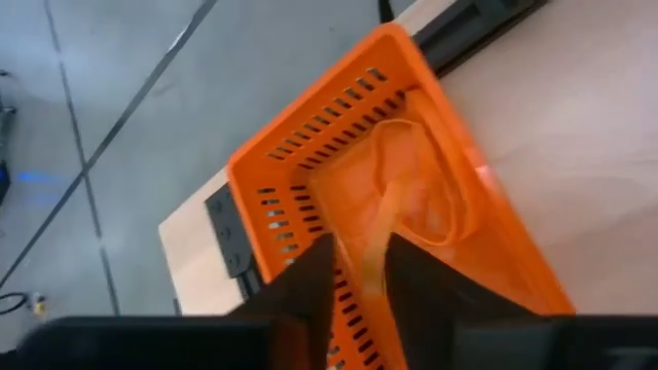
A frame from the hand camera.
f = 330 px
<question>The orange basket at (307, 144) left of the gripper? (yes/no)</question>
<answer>Yes.</answer>
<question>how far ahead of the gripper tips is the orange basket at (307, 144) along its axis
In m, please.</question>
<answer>0.084 m.</answer>
